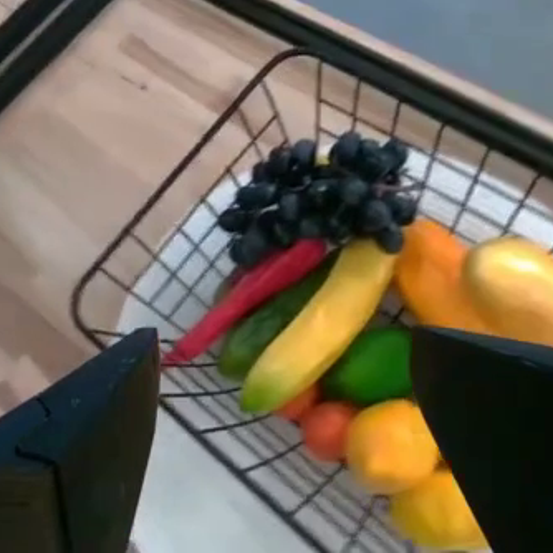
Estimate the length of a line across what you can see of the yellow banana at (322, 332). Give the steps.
Actual span ≈ 3.6 cm
Opposite edges: (298, 313), (345, 349)
Span in pixels = sqrt((345 - 298)^2 + (349 - 313)^2) = 59 px
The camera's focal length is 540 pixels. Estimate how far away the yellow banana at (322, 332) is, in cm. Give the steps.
Depth = focal length * actual span / span in pixels = 540 * 3.6 / 59 = 32.9 cm
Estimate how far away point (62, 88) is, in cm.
54.5
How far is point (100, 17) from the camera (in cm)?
57.0
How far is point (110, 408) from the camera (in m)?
0.07
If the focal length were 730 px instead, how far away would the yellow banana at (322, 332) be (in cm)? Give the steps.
Depth = focal length * actual span / span in pixels = 730 * 3.6 / 59 = 44.5 cm
